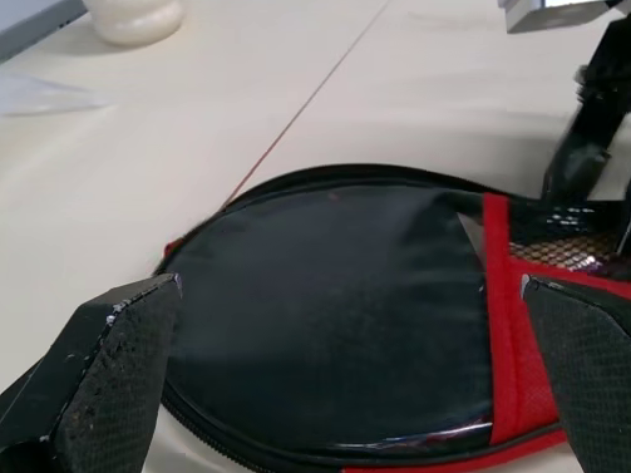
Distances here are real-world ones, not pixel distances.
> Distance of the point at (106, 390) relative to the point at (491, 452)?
About 5.3 inches.
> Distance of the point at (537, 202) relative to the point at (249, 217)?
About 5.7 inches.
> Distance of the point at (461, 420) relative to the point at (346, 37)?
About 15.3 inches.
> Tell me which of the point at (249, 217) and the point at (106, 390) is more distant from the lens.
The point at (249, 217).
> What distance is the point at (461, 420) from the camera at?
About 6.6 inches.
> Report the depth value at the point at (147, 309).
About 3.3 inches.
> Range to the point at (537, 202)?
About 9.3 inches.
